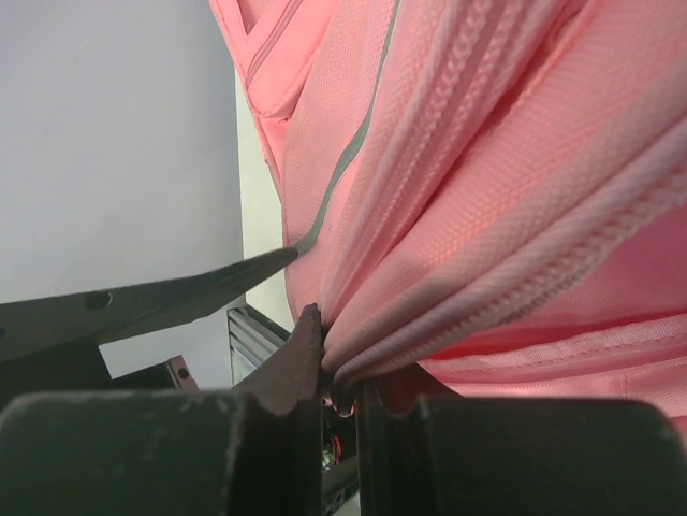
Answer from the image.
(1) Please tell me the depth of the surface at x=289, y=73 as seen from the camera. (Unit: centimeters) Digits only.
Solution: 27.4
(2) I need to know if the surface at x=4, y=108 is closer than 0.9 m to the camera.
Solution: yes
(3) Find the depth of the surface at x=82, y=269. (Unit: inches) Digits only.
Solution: 23.8
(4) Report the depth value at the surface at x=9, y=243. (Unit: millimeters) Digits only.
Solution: 545
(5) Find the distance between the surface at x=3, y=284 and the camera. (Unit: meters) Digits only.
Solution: 0.548
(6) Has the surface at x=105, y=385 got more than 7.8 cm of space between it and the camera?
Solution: yes
